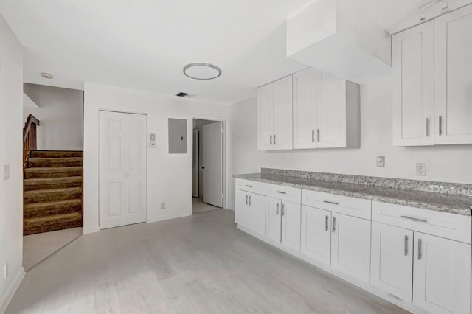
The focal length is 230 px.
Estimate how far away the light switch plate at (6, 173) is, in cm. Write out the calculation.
Endpoints: (6, 164), (6, 179)
Physical size ≈ 13.0 cm
Apparent size = 179 - 164 = 15 px
Distance from the camera = focal length * physical size / apparent size = 230 * 13.0 / 15 = 199.3 cm
